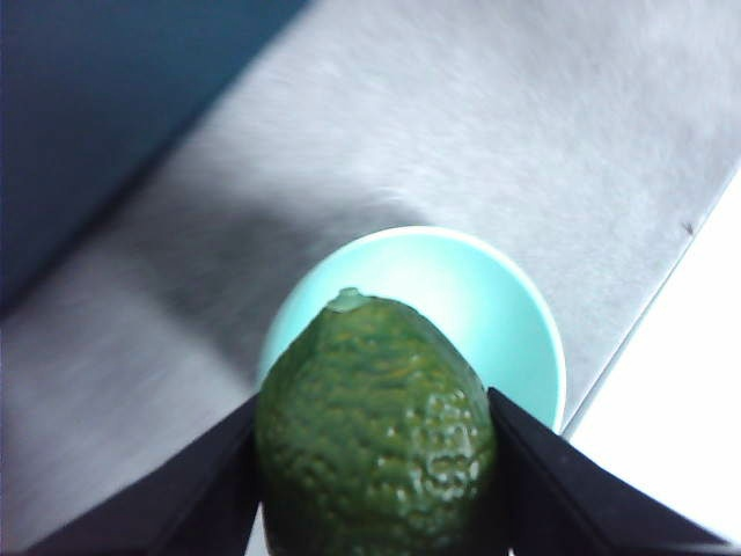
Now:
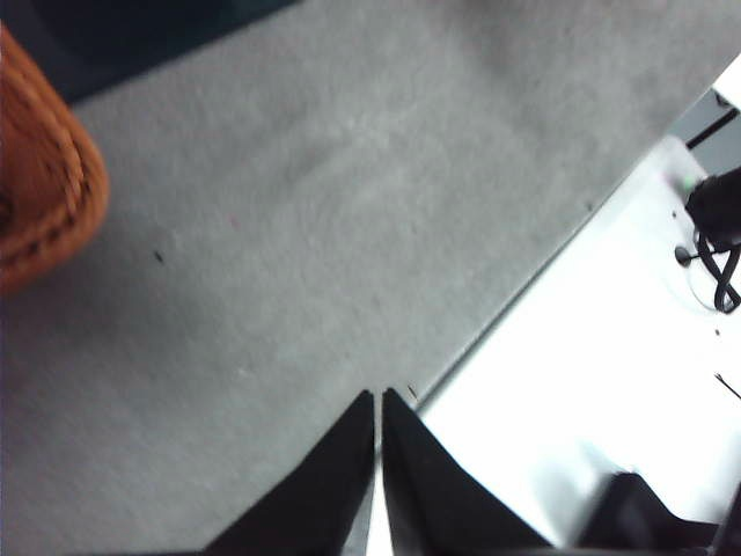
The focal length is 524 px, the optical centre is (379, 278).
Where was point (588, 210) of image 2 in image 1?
[688, 234]
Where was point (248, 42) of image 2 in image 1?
[179, 158]
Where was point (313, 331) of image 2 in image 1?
hidden
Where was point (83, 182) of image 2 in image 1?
out of view
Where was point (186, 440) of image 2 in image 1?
out of view
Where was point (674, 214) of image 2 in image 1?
out of view
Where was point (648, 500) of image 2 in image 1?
out of view
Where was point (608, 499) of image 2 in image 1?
out of view
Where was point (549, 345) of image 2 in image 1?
[642, 447]
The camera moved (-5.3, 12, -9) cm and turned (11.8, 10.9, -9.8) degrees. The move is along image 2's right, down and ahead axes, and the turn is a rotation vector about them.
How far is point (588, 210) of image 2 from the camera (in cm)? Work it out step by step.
Same point in image 1: (688, 234)
Lens distortion: small
With the camera's turn undone = (688, 234) rotated by (-11.8, -10.9, 9.8) degrees = (563, 383)
Shift in y = 383 - 210 = 173 px
Pixels from centre = 383 - 278 = 105 px
Depth = (focal length * move down - pixels from centre * move ahead) / shift = (524 * 12 - 105 * (-9)) / 173 = (6288 - (-945)) / 173 = 7233 / 173 = 41.8 cm
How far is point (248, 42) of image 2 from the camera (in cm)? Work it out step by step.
Same point in image 1: (179, 158)
Lens distortion: small
With the camera's turn undone = (179, 158) rotated by (-11.8, -10.9, 9.8) degrees = (80, 219)
Shift in y = 219 - 42 = 177 px
Pixels from centre = 219 - 278 = -59 px
Depth = (focal length * move down - pixels from centre * move ahead) / shift = (524 * 12 - (-59) * (-9)) / 177 = (6288 - 531) / 177 = 5757 / 177 = 32.5 cm
